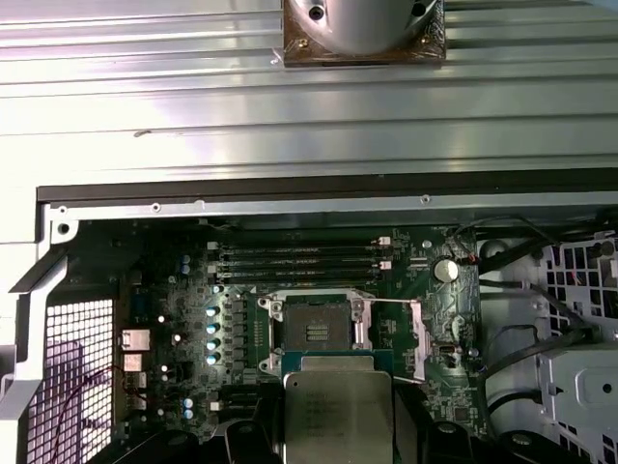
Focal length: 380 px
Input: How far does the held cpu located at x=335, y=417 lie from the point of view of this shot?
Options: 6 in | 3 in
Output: 6 in
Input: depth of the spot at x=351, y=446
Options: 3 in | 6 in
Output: 6 in
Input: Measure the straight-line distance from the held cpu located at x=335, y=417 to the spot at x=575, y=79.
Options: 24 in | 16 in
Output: 16 in
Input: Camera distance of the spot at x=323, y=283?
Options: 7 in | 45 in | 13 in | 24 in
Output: 13 in
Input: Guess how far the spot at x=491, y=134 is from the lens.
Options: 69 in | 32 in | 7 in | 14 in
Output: 14 in
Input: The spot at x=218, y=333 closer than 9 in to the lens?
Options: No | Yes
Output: No
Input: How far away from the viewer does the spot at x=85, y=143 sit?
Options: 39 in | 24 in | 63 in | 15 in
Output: 15 in
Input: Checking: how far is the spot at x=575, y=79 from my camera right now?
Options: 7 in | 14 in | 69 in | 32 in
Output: 14 in
